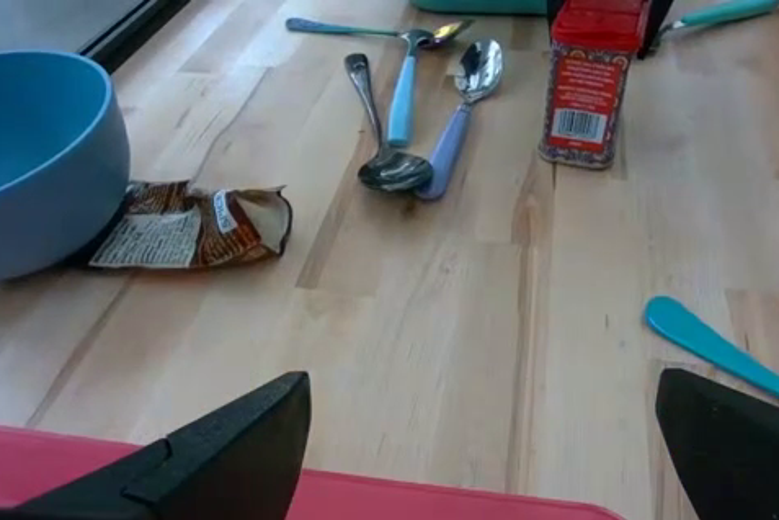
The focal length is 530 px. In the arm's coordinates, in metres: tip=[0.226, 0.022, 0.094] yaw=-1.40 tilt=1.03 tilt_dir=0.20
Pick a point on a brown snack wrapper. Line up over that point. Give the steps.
Brown snack wrapper: at (183, 228)
Where the gripper would land: (481, 497)
Gap right in the picture ≈ -0.159 m
Gap up in the picture ≈ 0.164 m
Picture right, in the arm's axes = (cos(yaw), sin(yaw)) = (cos(-1.40), sin(-1.40)) = (0.170, -0.985)
Picture up, in the arm's axes = (-sin(yaw), cos(yaw)) = (0.985, 0.170)
Move = gap right * picture right + gap up * picture up = -0.159 * (0.170, -0.985) + 0.164 * (0.985, 0.170) = (0.135, 0.184) m
New position = tip + move = (0.226, 0.022) + (0.135, 0.184) = (0.361, 0.206) m
Length of the move = sqrt(0.135^2 + 0.184^2) = 0.228 m
Lined up before moving (within 0.02 m)? 0.228 >= 0.02, so no
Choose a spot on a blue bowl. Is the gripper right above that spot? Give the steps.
Blue bowl: at (20, 157)
Where the gripper would land: (481, 497)
Gap right in the picture ≈ -0.274 m
Gap up in the picture ≈ 0.218 m
Picture right, in the arm's axes = (cos(yaw), sin(yaw)) = (cos(-1.40), sin(-1.40)) = (0.170, -0.985)
Picture up, in the arm's axes = (-sin(yaw), cos(yaw)) = (0.985, 0.170)
Move = gap right * picture right + gap up * picture up = -0.274 * (0.170, -0.985) + 0.218 * (0.985, 0.170) = (0.168, 0.307) m
New position = tip + move = (0.226, 0.022) + (0.168, 0.307) = (0.394, 0.329) m
Length of the move = sqrt(0.168^2 + 0.307^2) = 0.350 m
Lined up (within 0.02 m)? 0.350 >= 0.02, so no
